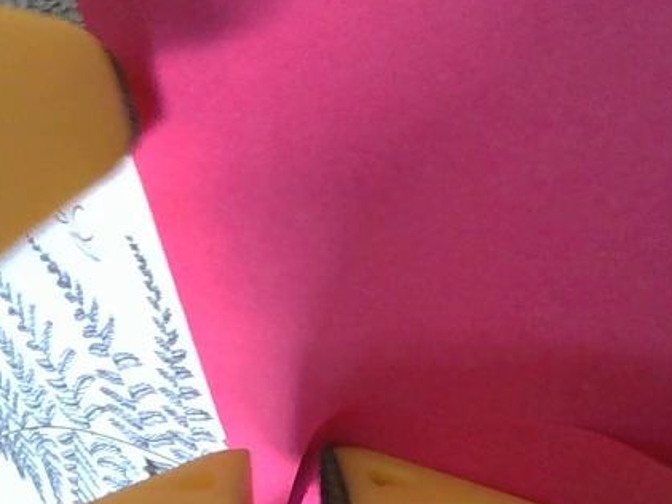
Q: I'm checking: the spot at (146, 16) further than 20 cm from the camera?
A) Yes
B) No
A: B
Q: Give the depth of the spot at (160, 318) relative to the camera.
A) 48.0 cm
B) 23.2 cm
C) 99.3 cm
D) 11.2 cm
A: D
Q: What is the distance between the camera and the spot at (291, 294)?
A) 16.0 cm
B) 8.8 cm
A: B
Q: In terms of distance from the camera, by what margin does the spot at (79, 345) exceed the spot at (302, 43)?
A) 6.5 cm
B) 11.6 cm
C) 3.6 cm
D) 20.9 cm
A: A
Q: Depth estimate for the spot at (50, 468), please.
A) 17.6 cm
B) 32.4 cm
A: A
